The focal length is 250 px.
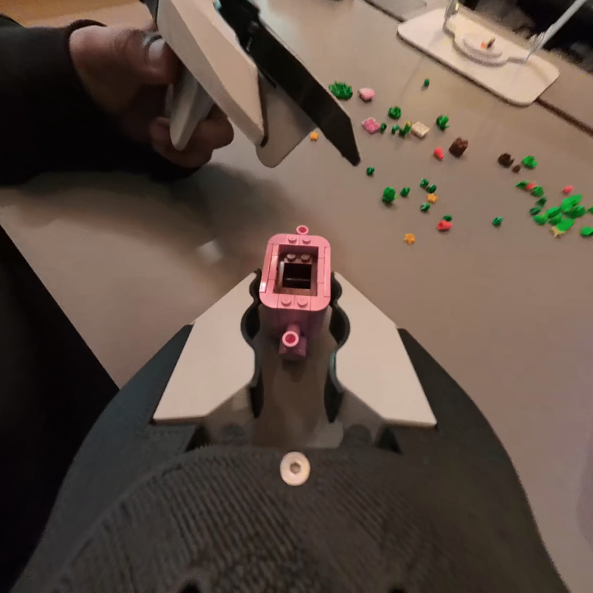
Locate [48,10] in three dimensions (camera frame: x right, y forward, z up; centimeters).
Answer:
(-29.4, 29.4, 33.8)

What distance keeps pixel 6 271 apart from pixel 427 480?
0.243 meters

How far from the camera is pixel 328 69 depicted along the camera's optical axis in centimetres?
31.6

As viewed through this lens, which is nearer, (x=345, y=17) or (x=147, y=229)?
(x=147, y=229)

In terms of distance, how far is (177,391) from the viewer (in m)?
0.069

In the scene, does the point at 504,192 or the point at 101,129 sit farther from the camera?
the point at 504,192

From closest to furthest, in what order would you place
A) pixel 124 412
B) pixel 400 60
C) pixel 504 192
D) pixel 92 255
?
pixel 124 412 < pixel 92 255 < pixel 504 192 < pixel 400 60

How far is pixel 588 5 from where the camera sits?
1206 mm

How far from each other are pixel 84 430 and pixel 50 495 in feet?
0.092

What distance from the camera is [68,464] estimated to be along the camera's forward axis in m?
0.128

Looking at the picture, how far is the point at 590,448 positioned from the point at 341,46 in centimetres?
50.1

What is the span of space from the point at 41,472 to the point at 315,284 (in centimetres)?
16.3

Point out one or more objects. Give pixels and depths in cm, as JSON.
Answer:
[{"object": "pink hollow lego build", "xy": [295, 279], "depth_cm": 14.4}, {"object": "grey table", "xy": [417, 321], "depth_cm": 19.0}]

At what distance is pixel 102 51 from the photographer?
0.144 metres

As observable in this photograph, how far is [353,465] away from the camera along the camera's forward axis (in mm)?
50

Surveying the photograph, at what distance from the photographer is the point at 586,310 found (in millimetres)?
213

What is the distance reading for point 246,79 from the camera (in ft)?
0.296

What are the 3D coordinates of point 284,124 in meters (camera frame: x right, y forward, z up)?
(-0.008, 0.161, 0.111)
